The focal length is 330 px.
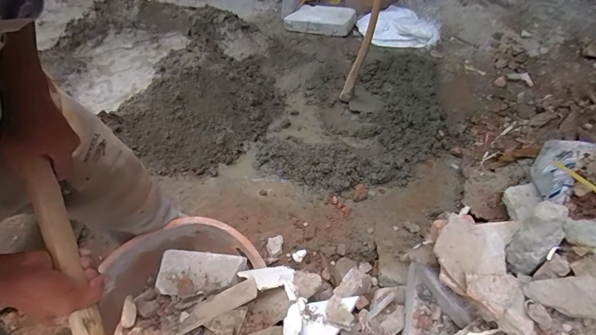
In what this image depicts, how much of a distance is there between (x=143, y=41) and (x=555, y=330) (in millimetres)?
1916

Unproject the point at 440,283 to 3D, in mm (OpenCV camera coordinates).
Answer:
(266, 217, 611)

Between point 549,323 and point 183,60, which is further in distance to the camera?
point 183,60

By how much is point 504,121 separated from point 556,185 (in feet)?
2.183

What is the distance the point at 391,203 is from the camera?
1.128 meters

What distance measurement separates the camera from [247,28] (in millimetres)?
1663

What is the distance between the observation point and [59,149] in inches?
18.41

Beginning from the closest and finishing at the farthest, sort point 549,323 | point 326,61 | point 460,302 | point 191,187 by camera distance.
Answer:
point 549,323
point 460,302
point 191,187
point 326,61

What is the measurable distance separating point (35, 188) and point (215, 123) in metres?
0.925

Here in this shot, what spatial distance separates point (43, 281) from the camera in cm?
39.5

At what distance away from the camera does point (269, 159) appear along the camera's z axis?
4.191ft

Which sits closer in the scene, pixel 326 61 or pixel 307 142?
pixel 307 142

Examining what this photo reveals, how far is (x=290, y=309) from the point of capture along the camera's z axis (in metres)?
0.771

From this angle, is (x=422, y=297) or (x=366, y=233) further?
(x=366, y=233)

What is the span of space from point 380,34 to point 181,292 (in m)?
1.530

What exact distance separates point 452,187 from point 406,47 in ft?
2.738

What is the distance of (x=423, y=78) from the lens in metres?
1.489

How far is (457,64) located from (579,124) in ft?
1.785

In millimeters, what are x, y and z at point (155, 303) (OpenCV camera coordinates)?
(-325, 310, 760)

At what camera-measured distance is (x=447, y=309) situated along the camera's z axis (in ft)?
2.051

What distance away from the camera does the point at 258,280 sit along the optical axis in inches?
31.44

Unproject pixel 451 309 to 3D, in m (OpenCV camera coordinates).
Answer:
(0.288, 0.266, 0.611)

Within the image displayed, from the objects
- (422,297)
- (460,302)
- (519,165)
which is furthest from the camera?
(519,165)
